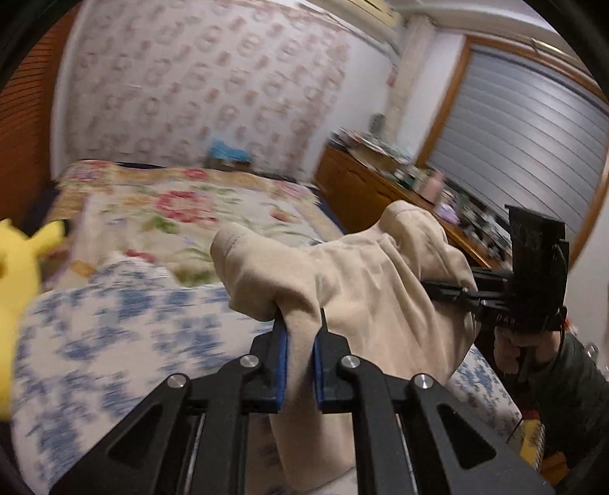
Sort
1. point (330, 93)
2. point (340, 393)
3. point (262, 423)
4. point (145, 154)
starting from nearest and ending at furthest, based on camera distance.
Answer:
1. point (340, 393)
2. point (262, 423)
3. point (145, 154)
4. point (330, 93)

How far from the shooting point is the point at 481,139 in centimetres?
131.5

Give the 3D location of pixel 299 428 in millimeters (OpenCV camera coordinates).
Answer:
(-2, 88, 92)

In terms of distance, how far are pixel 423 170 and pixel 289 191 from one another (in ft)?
3.651

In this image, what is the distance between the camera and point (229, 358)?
0.210 meters

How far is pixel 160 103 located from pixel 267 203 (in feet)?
4.013

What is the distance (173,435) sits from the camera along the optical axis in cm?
4.2

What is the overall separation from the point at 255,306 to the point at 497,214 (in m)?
1.850

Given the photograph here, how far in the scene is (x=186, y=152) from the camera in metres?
1.631

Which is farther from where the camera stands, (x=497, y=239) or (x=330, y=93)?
(x=330, y=93)

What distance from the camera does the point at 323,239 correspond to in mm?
1062

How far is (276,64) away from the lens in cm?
146.6

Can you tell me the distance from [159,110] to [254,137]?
2.733 ft

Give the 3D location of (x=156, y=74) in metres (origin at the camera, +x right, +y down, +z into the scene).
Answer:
(-1.050, -1.259, 1.112)

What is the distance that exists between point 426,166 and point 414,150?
17.1 centimetres

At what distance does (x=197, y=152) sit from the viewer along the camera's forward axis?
1672 millimetres

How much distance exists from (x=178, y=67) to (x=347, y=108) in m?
1.541

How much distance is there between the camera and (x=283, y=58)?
1450 millimetres

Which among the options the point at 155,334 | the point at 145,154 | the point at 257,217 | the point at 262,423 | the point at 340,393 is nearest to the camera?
the point at 340,393

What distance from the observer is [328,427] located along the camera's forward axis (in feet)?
0.311

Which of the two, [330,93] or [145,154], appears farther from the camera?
[330,93]

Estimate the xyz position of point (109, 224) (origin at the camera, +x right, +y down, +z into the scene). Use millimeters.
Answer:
(-676, -84, 617)

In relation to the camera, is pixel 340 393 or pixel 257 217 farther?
pixel 257 217
